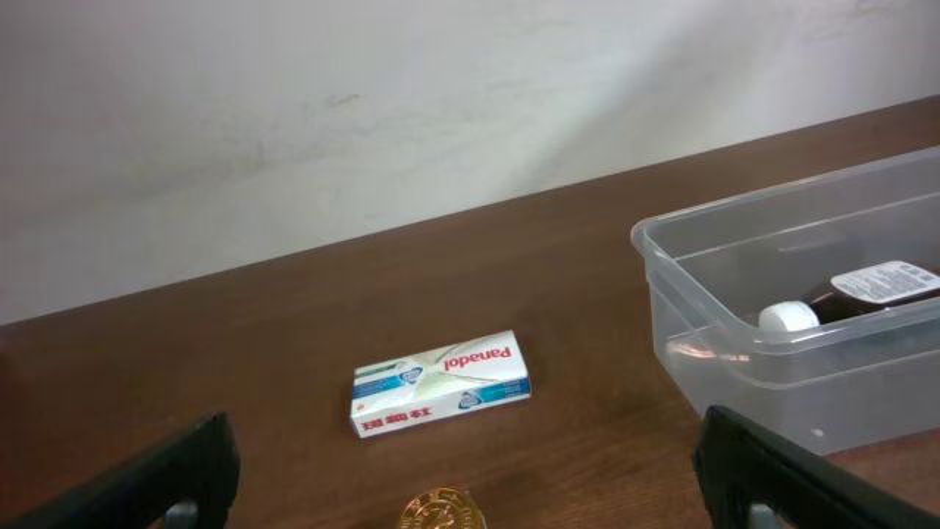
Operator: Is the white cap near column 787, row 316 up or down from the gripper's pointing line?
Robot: Down.
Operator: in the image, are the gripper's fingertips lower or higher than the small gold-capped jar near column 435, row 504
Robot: Higher.
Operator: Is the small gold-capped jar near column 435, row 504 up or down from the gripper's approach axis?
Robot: Down.
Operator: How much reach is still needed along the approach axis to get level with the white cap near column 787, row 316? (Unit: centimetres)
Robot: 17.2 cm.
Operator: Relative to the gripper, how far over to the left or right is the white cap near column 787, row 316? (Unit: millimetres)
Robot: Right by 191 mm.
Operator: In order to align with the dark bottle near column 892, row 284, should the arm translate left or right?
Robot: Right.
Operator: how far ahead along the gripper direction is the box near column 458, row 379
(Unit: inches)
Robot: 7.4 in.
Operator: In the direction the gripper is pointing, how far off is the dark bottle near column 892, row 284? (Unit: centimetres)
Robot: 19.5 cm.
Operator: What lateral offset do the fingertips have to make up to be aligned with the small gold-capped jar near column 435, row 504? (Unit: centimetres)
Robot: Left by 1.6 cm.
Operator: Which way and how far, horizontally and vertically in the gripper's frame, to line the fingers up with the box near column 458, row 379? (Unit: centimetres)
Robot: Left by 0.9 cm, then down by 14.1 cm.
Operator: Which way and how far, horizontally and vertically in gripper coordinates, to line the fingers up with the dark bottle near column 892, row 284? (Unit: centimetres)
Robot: Right by 26.9 cm, then down by 7.1 cm.
